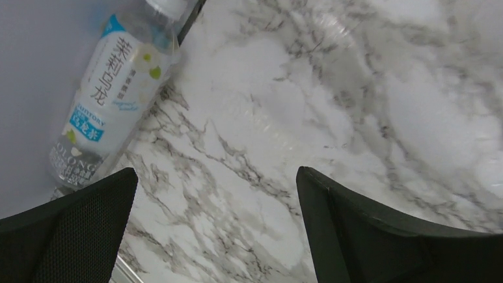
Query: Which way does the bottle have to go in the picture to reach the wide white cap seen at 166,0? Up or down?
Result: up
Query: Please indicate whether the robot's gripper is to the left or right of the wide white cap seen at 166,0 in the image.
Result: right
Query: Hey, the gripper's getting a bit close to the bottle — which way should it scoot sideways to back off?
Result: right
